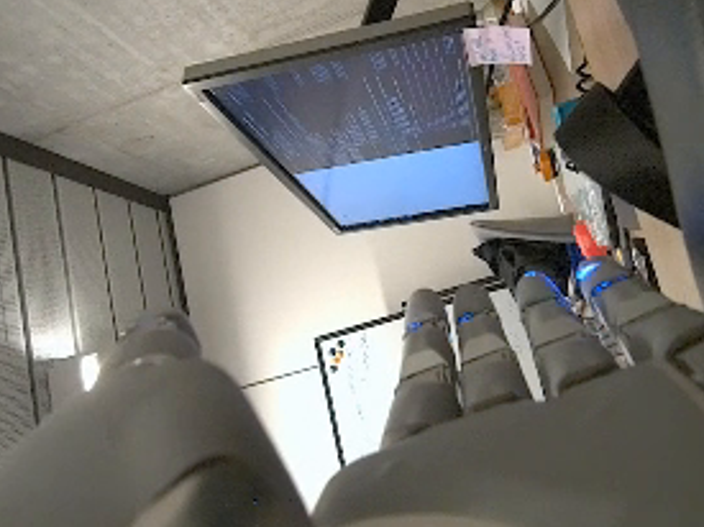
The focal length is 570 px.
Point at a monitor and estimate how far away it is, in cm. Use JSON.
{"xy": [349, 106], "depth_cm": 77.4}
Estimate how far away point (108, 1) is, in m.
1.400
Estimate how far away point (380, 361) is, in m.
2.035
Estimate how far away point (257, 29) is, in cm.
164.3
